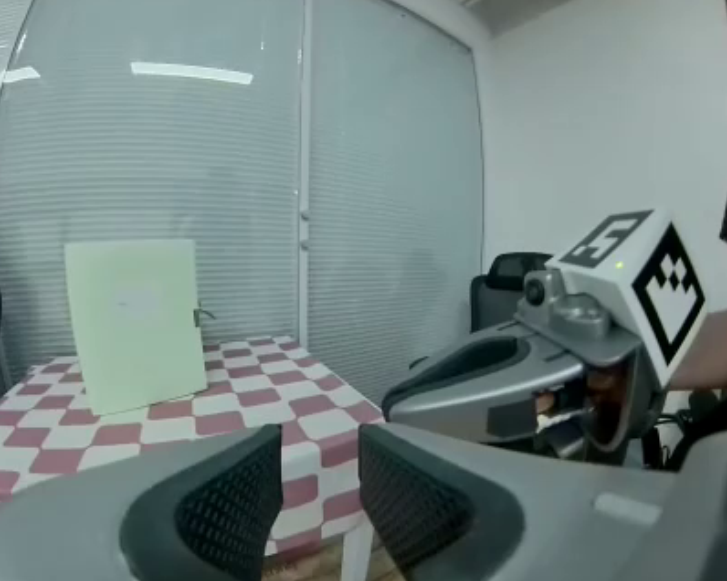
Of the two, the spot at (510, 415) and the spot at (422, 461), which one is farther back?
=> The spot at (510, 415) lies farther out.
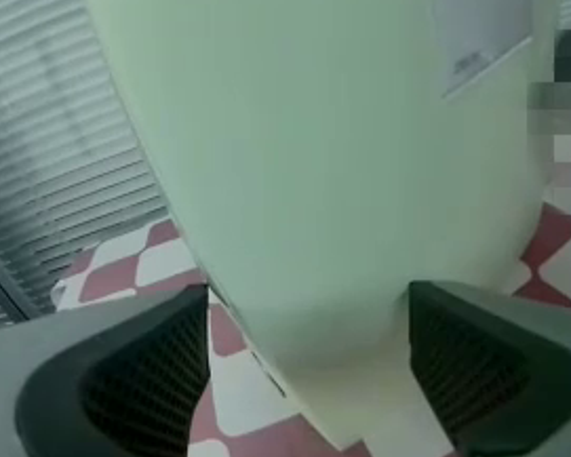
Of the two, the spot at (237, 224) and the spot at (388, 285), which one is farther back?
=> The spot at (388, 285) lies farther out.
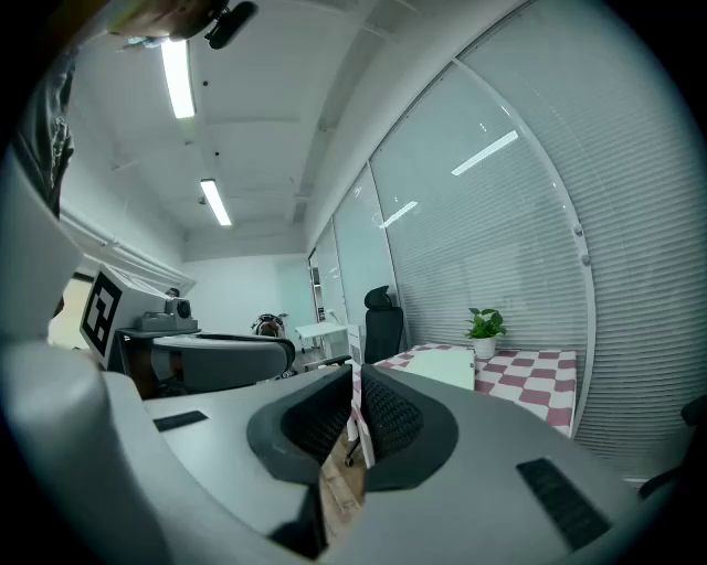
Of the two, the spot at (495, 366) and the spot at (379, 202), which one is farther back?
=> The spot at (379, 202) lies farther out.
